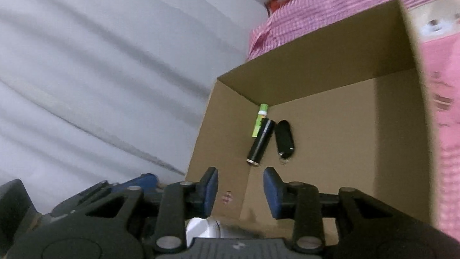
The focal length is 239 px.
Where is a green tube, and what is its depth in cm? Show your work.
Location: (259, 119)
Edge pixels: (255, 137), (265, 104)
Apparent span = √((265 - 255)² + (137 - 104)²) = 34 px
Real span ≈ 6.8 cm
Distance from the camera = focal length · real span / apparent span = 239 · 6.8 / 34 = 47.8 cm
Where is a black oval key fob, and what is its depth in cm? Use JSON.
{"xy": [284, 138], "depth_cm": 38.5}
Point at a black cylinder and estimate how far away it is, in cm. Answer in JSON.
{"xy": [262, 142], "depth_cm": 41.8}
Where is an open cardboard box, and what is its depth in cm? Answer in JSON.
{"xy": [315, 59], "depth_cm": 32.3}
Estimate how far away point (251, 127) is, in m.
0.450
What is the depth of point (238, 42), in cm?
158.9
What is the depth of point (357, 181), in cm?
27.2
